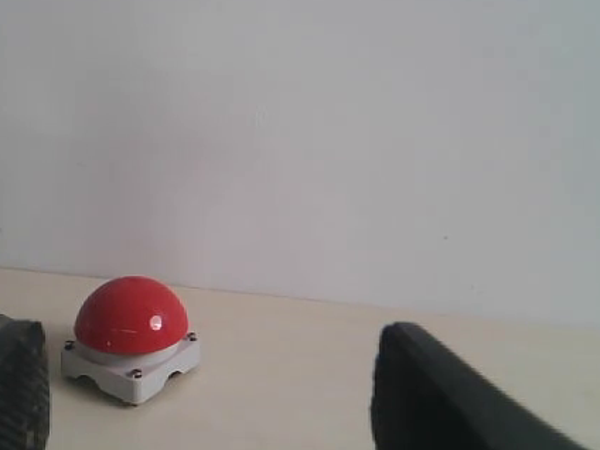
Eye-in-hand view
Q1. Give the horizontal offset in the image from the fingertips to the red button. (Unit: centimeters) Reply in plain English.
A1. About 5.4 cm to the left, I think.

Q2. what's the forward distance to the red button from the fingertips along the gripper's axis
(Unit: centimeters) Reply in plain English.
A2. 35.8 cm from the fingertips.

